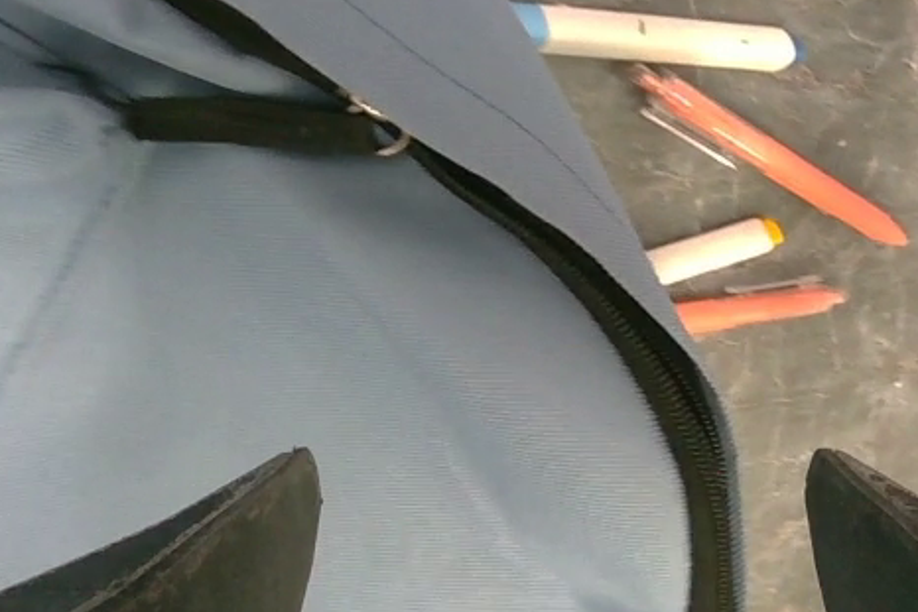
If the gripper stays put, does the black toothed zipper at pixel (180, 119) need to shift left to align with it?

nope

If the white marker at pixel (723, 246) had to go to where the black toothed zipper at pixel (180, 119) is, what would the move be in the camera's left/right, up/down and forward/back directions? (Unit: mm) A rough figure will do. Use signs: + is right and up and forward.

-137, 11, -117

Quick one: left or right to back the gripper off from the bag at pixel (174, 213)?

right

